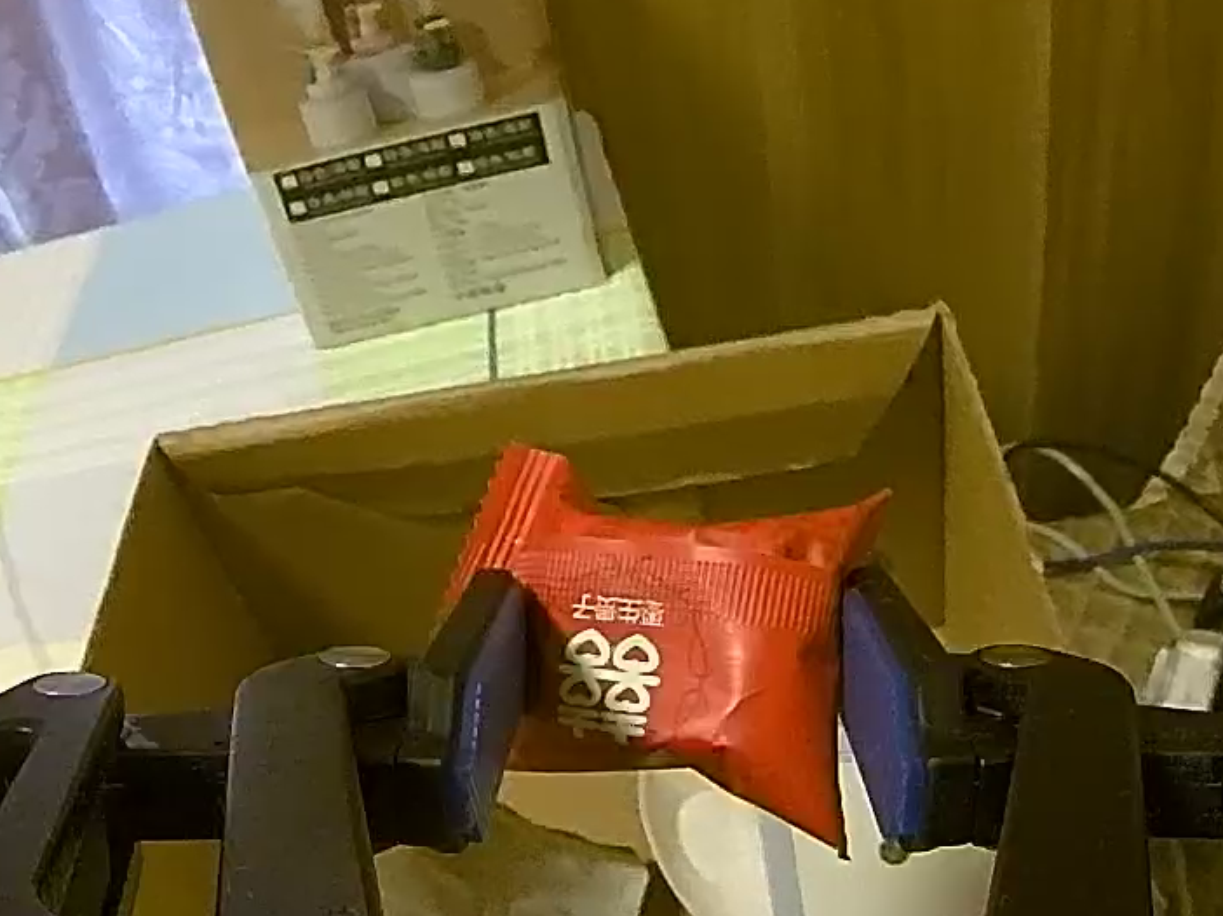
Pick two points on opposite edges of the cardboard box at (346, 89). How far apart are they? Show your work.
Actual size ≈ 13.0 cm
Edges: (227, 118), (551, 42)
Size in pixels = √((551 − 227)² + (118 − 42)²) = 333 px
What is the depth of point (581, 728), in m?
0.132
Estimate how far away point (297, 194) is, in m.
0.511
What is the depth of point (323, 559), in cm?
35.5
